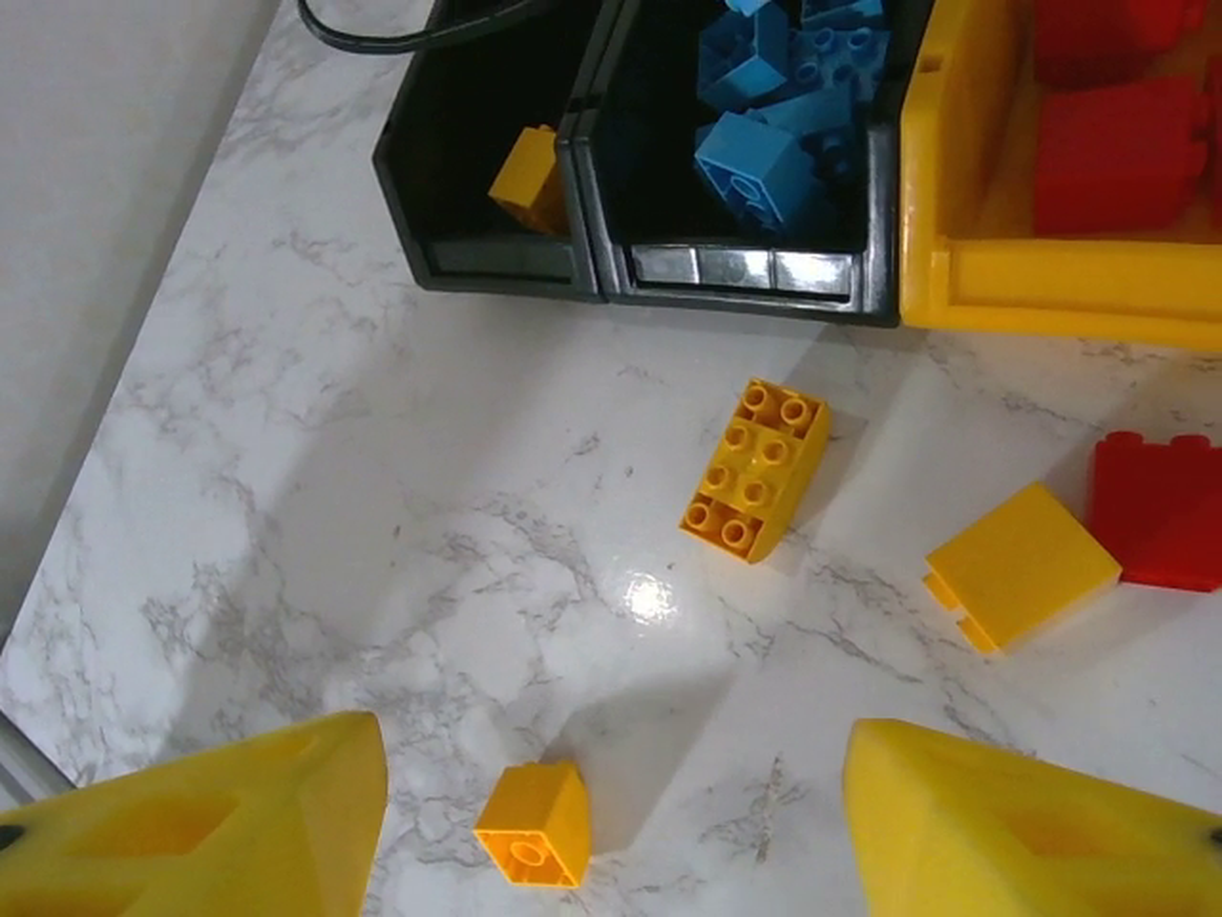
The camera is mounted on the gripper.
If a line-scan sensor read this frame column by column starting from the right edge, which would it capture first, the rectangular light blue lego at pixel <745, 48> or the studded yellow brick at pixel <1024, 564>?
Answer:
the studded yellow brick
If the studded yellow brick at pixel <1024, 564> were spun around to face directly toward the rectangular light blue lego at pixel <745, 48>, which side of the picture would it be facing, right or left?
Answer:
left
